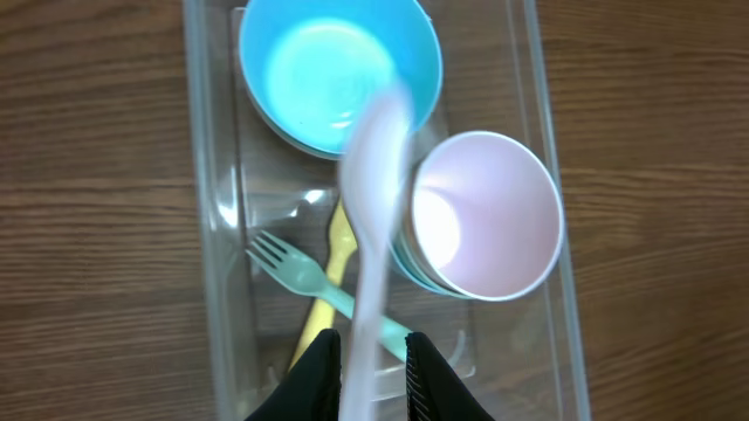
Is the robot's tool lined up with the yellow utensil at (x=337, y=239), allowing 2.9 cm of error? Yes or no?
no
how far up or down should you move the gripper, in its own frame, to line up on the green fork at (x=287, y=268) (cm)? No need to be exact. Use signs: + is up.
-8
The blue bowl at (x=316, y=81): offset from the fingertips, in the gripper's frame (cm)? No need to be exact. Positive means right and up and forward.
-4, 4, 20
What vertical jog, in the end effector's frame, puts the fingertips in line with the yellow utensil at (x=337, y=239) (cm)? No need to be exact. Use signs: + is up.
-6
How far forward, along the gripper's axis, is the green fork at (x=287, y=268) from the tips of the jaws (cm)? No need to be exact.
14
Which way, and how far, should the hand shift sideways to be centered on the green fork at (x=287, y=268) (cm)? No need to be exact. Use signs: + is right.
-6
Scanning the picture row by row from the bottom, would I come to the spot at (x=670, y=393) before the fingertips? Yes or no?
yes
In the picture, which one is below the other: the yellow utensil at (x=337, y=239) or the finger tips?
the finger tips
